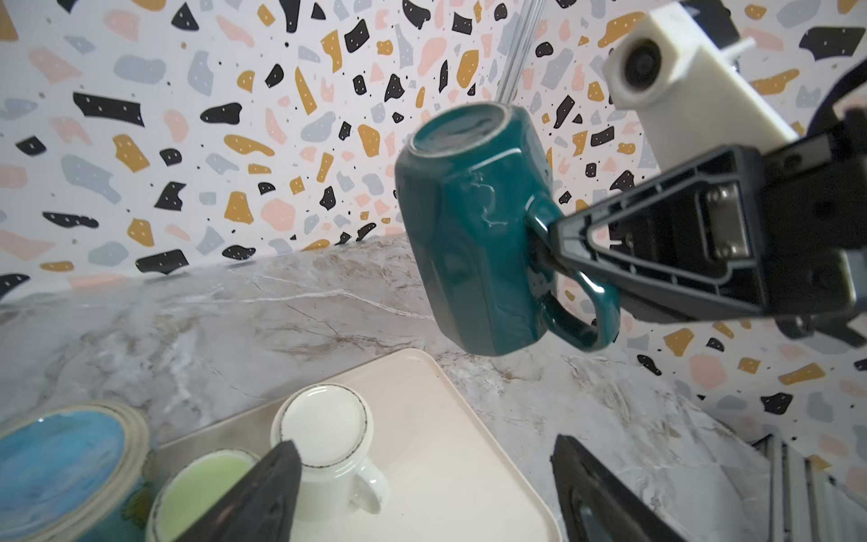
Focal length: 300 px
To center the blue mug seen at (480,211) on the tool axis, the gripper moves 0.021m to the right and 0.056m up.
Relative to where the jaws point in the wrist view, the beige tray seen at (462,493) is 0.239m down.
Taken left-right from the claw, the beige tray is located 0.035m to the right.
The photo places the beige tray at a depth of 0.317m.
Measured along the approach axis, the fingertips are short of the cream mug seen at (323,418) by 0.118m.
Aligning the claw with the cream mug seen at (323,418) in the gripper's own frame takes 0.088m to the left and 0.124m down.
